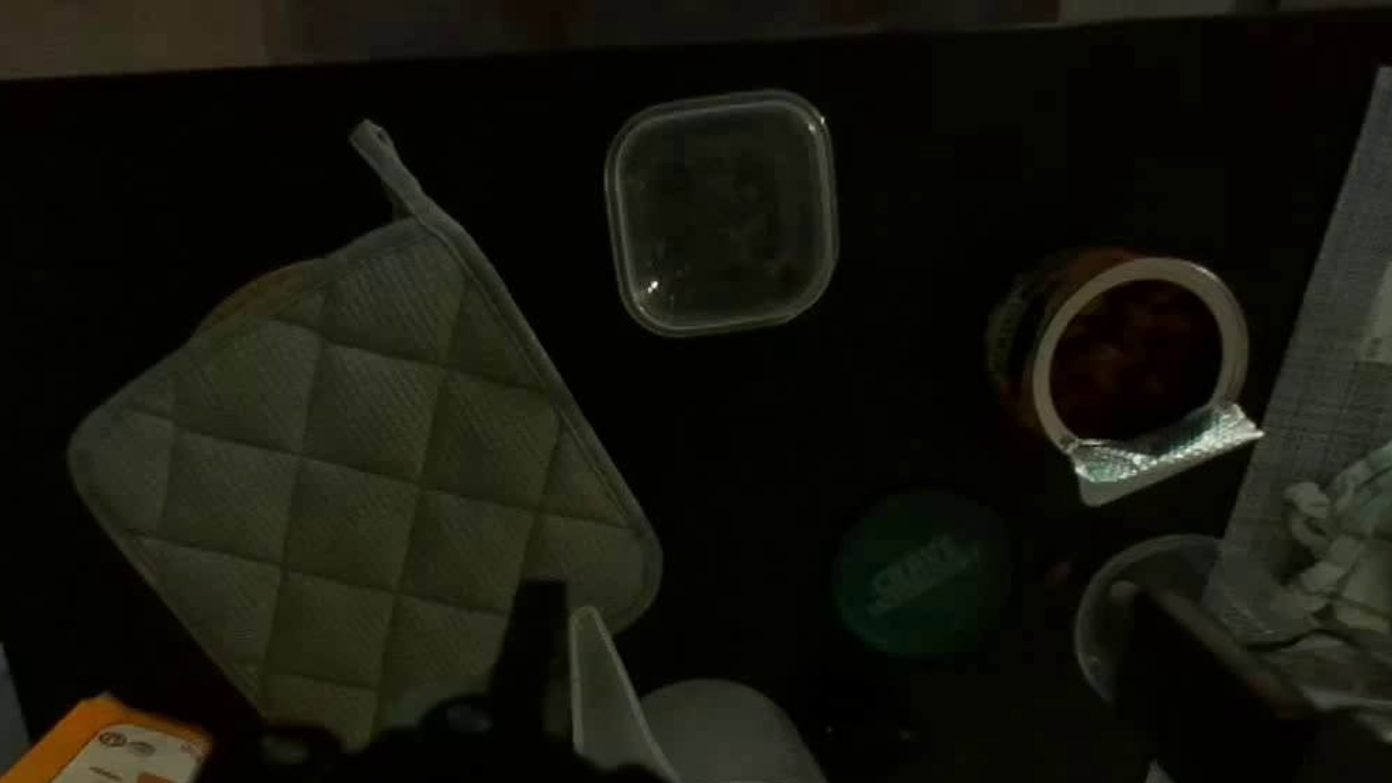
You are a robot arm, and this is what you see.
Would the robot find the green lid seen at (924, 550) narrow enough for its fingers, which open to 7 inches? yes
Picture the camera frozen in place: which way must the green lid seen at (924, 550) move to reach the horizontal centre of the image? left
